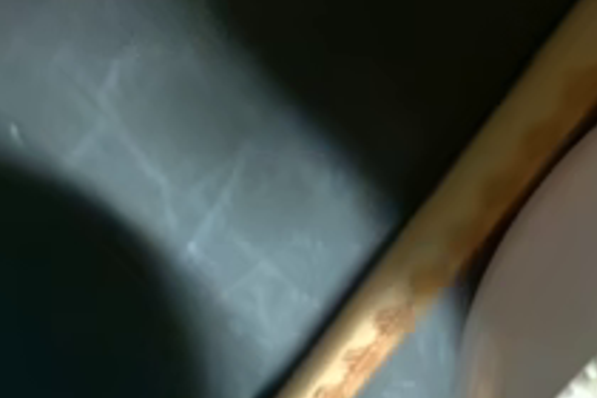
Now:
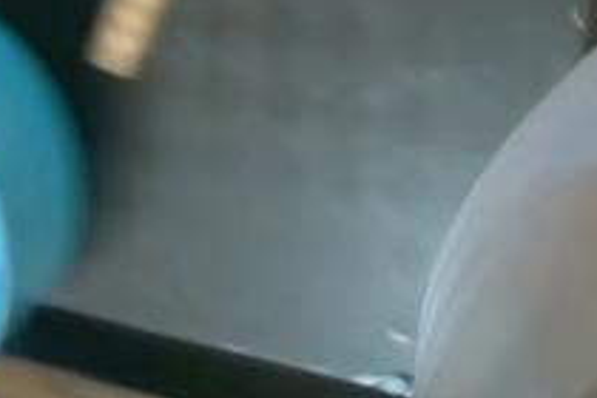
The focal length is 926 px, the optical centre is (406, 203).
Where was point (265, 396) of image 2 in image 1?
out of view
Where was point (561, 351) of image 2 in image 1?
moved
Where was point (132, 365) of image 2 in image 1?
out of view
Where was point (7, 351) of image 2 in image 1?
out of view
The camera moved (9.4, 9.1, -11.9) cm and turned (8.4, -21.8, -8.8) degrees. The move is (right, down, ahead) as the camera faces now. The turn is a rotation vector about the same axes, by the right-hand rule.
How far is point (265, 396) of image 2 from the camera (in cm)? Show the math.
Same point in image 1: out of view, so can't triangulate
Depth by eye ≈ 26.0 cm
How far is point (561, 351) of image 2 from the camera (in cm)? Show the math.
Same point in image 1: it moved, so can't triangulate
Depth by eye ≈ 7.1 cm
